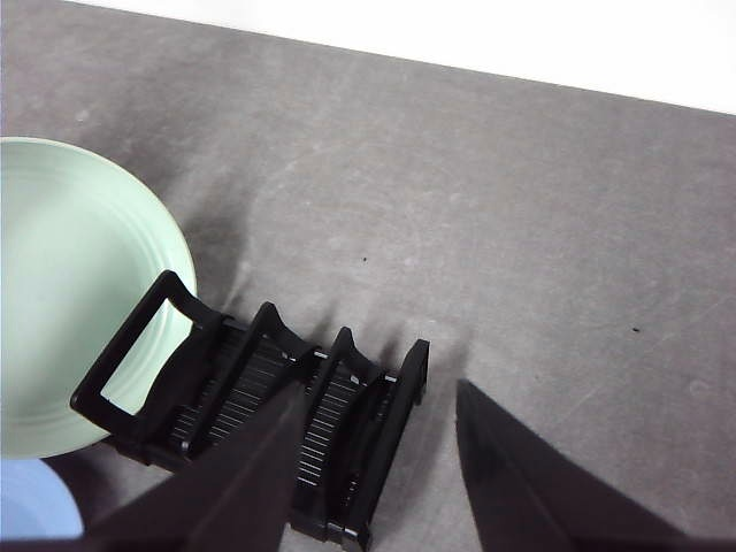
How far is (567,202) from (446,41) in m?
0.24

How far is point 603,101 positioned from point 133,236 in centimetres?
47.7

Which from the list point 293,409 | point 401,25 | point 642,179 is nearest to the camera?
point 293,409

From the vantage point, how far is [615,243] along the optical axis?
44.6 centimetres

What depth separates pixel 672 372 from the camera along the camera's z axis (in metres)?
0.38

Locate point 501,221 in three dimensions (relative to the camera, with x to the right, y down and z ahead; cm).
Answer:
(11.2, -4.8, 46.6)

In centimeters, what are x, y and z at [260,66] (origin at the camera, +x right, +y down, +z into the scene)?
(-13.7, -24.5, 61.1)

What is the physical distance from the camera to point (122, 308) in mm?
383

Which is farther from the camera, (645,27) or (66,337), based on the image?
(645,27)

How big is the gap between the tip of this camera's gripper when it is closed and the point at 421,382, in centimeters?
22.3

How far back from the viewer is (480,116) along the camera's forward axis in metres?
0.55

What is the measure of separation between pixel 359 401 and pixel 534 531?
11.19 inches

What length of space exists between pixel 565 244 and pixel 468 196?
0.10 m

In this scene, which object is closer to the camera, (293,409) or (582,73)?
(293,409)

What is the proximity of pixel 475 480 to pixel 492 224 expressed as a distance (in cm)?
38.1

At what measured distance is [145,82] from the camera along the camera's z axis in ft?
1.97

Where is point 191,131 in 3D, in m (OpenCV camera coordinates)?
(-0.196, -0.151, 0.549)

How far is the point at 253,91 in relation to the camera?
0.58m

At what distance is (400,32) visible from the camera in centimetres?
59.3

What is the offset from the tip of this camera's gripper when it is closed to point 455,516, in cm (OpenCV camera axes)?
(4.9, 12.5, 20.9)

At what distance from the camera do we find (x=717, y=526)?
32.2 cm

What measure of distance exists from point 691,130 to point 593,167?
0.12 m

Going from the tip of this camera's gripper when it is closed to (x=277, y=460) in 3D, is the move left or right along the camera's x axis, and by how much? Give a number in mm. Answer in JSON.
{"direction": "left", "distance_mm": 20}

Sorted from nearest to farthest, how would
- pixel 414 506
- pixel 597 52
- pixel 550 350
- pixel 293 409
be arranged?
1. pixel 293 409
2. pixel 414 506
3. pixel 550 350
4. pixel 597 52

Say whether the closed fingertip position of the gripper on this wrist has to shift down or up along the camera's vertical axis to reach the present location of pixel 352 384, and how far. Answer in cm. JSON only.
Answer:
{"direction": "down", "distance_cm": 4.8}

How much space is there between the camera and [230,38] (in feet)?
2.12

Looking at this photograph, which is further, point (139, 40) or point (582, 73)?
point (139, 40)
